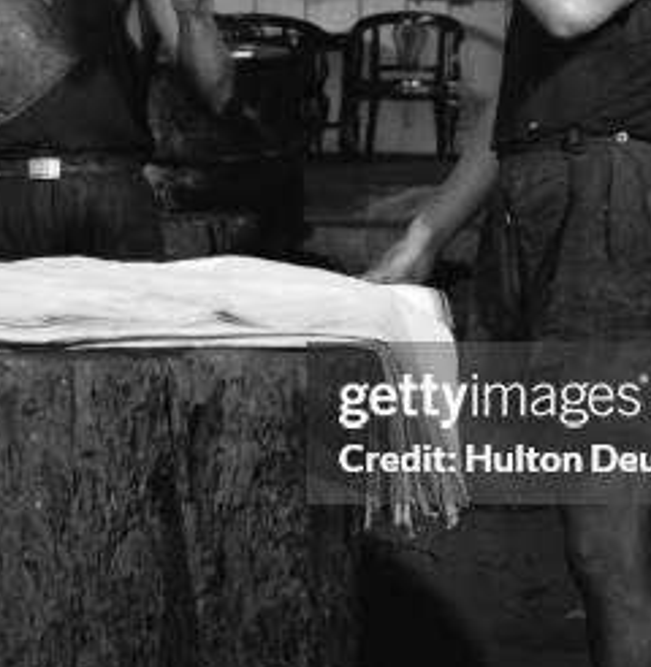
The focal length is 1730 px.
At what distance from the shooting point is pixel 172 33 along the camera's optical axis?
370 centimetres

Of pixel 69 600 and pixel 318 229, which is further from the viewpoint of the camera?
pixel 318 229

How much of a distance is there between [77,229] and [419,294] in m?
0.90

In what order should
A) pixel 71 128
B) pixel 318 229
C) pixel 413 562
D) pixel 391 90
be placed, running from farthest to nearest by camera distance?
pixel 391 90 > pixel 318 229 > pixel 413 562 > pixel 71 128

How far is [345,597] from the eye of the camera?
3.17 meters

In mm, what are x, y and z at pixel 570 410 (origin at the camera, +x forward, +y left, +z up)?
(3051, -419, -129)

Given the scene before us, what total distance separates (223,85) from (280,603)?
1.27 metres

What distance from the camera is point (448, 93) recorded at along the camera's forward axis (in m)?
10.5

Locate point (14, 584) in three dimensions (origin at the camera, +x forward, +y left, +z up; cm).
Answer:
(289, 52, -41)

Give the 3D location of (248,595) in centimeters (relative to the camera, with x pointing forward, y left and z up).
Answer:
(300, 13, -44)

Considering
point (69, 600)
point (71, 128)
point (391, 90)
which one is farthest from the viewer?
point (391, 90)

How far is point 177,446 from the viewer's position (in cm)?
290

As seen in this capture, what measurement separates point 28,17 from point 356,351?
36.5 inches

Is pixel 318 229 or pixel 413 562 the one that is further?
pixel 318 229

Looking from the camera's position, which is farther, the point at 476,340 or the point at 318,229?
the point at 318,229

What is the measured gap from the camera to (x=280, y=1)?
35.6 feet

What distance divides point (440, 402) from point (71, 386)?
2.08 feet

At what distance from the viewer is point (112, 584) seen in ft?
9.54

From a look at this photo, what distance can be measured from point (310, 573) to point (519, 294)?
2.02 ft

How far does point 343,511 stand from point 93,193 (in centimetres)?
95

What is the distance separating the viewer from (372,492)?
299 centimetres

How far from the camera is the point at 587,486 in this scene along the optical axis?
9.90 ft

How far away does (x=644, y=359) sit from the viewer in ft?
10.2
